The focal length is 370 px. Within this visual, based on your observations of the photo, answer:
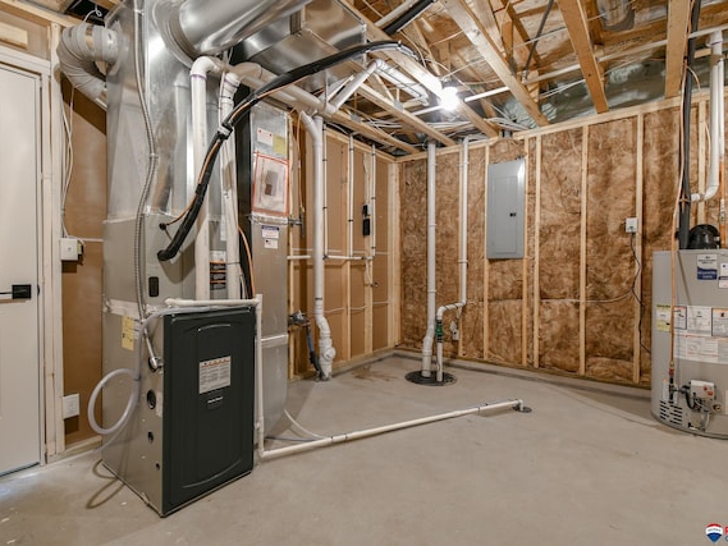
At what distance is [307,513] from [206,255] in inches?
52.3

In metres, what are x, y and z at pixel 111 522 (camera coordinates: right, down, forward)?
(-1.11, 1.10, 1.66)

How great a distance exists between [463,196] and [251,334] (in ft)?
9.89

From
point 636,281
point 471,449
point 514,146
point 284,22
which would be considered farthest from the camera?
point 514,146

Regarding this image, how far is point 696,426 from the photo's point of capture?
7.90 feet

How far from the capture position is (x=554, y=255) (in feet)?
12.1

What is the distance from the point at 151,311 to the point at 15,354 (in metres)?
0.87

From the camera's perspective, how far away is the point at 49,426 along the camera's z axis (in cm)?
211

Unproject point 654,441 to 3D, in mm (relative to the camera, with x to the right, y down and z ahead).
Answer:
(1877, 1089, 2331)

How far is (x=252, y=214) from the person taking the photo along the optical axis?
2236mm

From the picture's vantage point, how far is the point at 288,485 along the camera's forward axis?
1.91 meters

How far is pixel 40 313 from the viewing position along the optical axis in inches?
81.8

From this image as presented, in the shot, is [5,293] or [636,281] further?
[636,281]

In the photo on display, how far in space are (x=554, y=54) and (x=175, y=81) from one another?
3.03 m

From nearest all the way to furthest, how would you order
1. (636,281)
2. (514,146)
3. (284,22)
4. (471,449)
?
(284,22)
(471,449)
(636,281)
(514,146)

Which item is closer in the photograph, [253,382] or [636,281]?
[253,382]

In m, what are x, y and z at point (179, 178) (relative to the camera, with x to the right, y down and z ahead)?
(-0.95, -0.49, 1.93)

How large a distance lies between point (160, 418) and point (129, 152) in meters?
1.36

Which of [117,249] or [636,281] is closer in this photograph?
[117,249]

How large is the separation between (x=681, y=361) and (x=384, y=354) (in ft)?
9.53

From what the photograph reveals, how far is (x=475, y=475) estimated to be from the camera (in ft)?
6.52

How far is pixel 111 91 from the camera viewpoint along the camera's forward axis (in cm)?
207

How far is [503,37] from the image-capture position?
8.71ft
